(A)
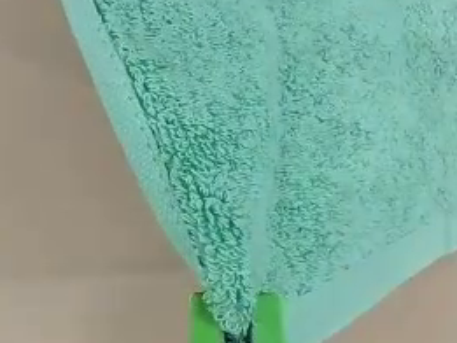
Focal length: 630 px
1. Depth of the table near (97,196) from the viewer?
10.7 inches
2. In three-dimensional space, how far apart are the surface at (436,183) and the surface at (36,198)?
6.8 inches
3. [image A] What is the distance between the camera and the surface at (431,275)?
12.0 inches
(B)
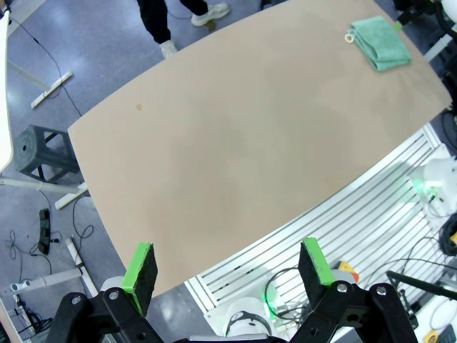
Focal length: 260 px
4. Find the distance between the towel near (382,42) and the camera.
25.9 inches
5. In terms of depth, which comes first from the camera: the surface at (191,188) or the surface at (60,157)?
the surface at (191,188)
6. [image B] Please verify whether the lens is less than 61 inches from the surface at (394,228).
yes
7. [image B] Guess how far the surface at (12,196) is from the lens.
67.3 inches
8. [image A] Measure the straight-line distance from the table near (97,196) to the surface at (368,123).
4.7 inches
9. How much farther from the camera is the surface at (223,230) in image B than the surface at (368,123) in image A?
16.3 inches
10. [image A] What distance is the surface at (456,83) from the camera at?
9.6 inches
